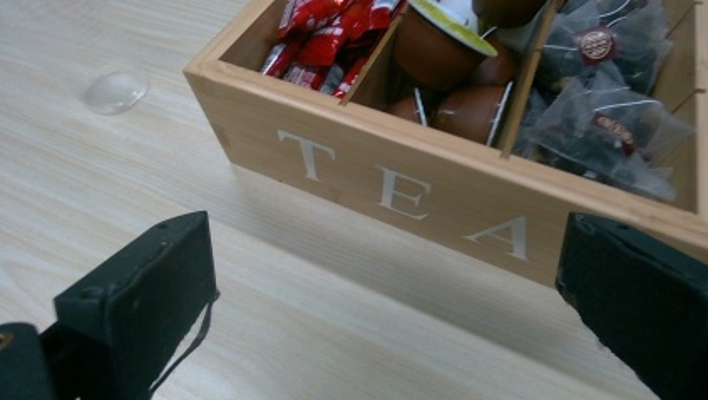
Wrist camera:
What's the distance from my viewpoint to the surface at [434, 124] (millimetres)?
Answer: 193
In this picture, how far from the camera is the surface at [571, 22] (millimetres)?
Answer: 201
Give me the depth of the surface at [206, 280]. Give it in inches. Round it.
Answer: 3
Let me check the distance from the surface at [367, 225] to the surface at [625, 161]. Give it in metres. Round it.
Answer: 0.12
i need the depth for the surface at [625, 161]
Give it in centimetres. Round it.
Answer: 14
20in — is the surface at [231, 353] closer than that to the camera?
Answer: yes
